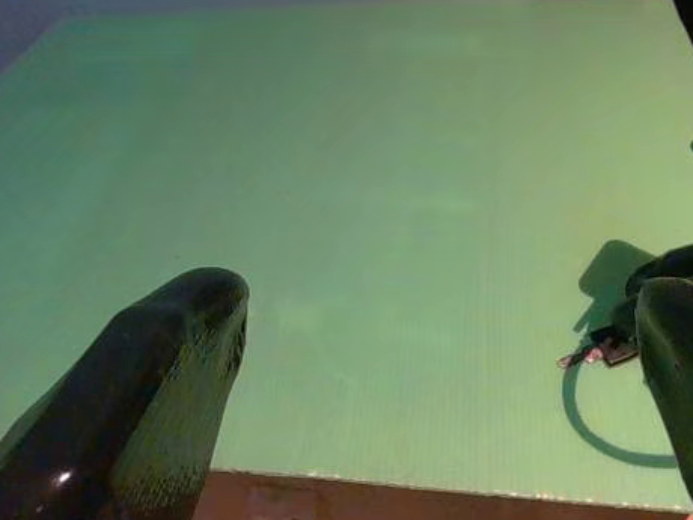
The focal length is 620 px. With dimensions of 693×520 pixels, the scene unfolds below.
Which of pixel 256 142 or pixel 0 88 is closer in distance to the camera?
pixel 256 142

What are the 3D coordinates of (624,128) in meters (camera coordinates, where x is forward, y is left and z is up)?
(0.407, -0.193, 0.091)

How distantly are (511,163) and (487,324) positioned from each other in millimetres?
132

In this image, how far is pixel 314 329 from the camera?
0.323 m

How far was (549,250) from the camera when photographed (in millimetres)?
343

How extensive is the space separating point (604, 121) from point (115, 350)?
417 mm

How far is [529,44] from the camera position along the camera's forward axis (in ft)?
1.622

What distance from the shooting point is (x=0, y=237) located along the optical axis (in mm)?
401

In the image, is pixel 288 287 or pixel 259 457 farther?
pixel 288 287

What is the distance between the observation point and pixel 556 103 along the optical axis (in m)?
0.435

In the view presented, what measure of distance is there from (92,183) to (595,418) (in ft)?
1.153

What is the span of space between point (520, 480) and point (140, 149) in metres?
0.341

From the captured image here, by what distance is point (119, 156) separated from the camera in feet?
1.469

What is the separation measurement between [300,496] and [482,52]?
0.372 meters

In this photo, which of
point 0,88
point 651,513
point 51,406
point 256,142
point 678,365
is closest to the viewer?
point 51,406

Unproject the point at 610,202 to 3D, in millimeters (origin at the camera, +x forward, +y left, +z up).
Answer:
(362, -163, 35)

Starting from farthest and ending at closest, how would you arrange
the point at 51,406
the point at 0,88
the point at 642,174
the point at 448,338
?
1. the point at 0,88
2. the point at 642,174
3. the point at 448,338
4. the point at 51,406

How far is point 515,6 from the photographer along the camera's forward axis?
54.4 centimetres

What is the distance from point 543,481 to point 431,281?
121mm

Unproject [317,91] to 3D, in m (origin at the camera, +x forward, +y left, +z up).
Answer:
(0.479, 0.023, 0.132)

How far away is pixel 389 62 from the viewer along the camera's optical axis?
1.635ft

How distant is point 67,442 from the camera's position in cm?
6.1

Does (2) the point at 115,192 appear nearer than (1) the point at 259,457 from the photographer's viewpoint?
No
